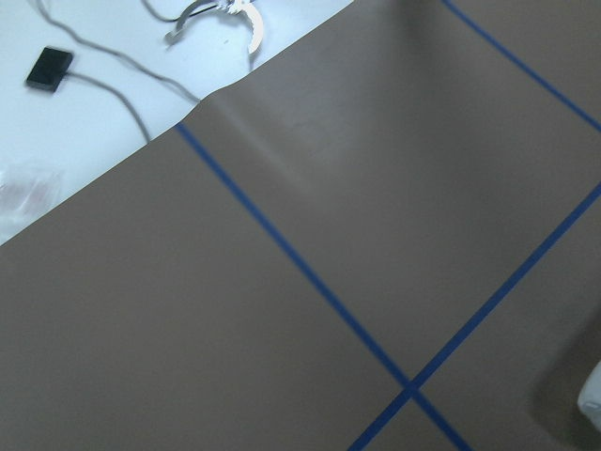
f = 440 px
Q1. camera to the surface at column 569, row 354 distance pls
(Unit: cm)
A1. Approx. 45.6 cm.

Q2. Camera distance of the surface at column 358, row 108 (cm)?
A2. Approx. 54.7 cm.

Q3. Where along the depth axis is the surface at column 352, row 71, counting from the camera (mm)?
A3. Approx. 565 mm.

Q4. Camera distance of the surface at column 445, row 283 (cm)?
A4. Approx. 47.7 cm.

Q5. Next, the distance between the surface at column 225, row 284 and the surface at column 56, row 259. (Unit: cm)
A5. Approx. 18.4 cm.

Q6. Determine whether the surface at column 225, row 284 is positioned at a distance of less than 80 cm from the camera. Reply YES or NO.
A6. YES.

